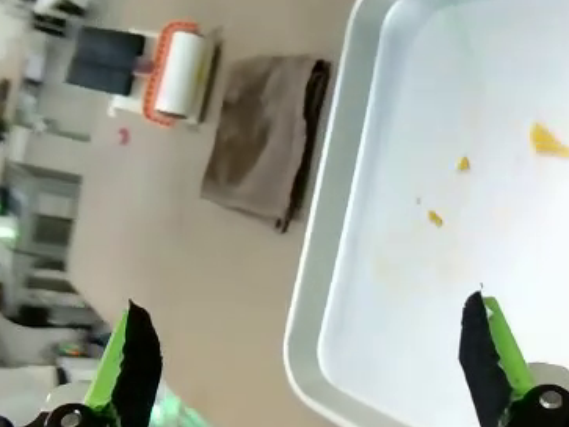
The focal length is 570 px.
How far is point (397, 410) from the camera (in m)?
0.387
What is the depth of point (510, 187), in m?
0.355
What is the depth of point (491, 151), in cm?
37.3
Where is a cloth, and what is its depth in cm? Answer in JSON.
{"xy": [262, 151], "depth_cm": 57.7}
